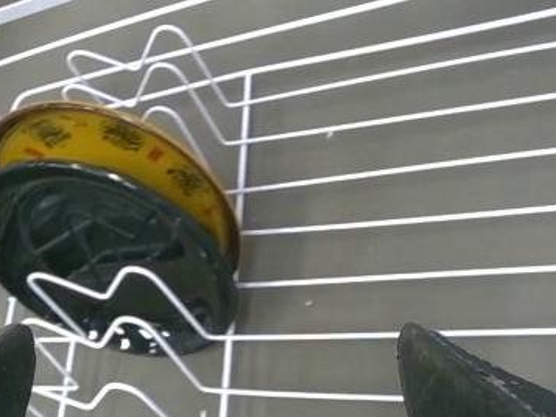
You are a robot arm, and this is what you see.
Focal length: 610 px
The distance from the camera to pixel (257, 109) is 41 cm.
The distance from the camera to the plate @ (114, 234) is 30 cm.
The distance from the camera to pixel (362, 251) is 34 cm.
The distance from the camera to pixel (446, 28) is 38 cm.
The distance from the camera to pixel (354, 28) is 40 cm.
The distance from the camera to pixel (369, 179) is 36 cm.
